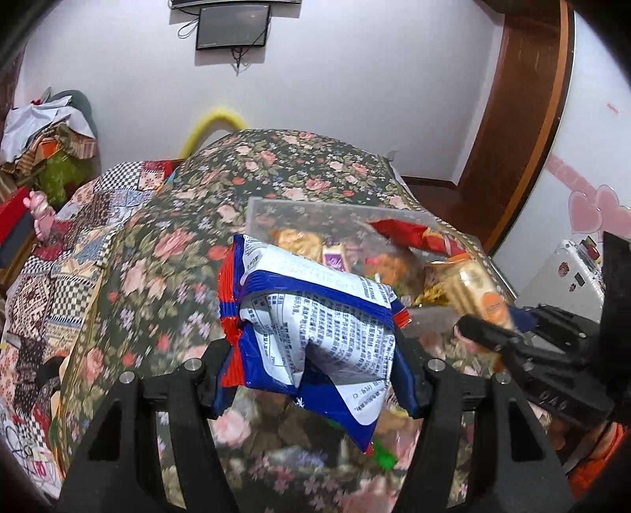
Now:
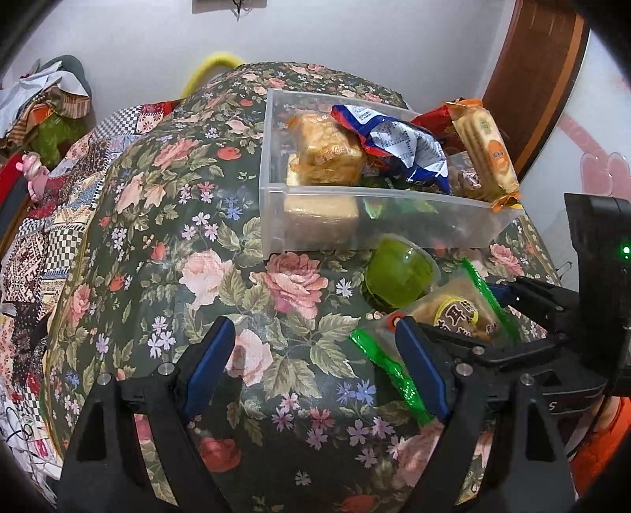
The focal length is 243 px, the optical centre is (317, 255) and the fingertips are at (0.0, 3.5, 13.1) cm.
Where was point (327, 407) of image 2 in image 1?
[289, 466]
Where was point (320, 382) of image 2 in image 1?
[285, 449]
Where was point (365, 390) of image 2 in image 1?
[319, 457]
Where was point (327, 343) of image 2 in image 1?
[291, 422]
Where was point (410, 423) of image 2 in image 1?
[353, 482]
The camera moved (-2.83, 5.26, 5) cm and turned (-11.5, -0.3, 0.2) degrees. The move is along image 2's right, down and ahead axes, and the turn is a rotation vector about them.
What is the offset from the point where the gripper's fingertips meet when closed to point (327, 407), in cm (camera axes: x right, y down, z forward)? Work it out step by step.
In image 1: (289, 466)
Lens distortion: too large to triangulate
Estimated depth: about 12.9 cm
Right of the camera: about 0.6 cm
Down from the camera: about 9.4 cm
From the fingertips = (right, down, depth) - fingertips = (0.6, 9.4, 12.9) - (0.0, 3.5, 13.1) = (0.6, 5.9, -0.2) cm
Would the fingertips close on that exact spot? no
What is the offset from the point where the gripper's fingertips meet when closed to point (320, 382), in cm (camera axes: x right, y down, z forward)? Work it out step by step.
In image 1: (285, 449)
Lens distortion: too large to triangulate
Estimated depth: about 13.9 cm
Right of the camera: about 0.2 cm
Down from the camera: about 8.1 cm
From the fingertips = (right, down, depth) - fingertips = (0.2, 8.1, 13.9) - (0.0, 3.5, 13.1) = (0.2, 4.6, 0.8) cm
Would the fingertips close on that exact spot? no
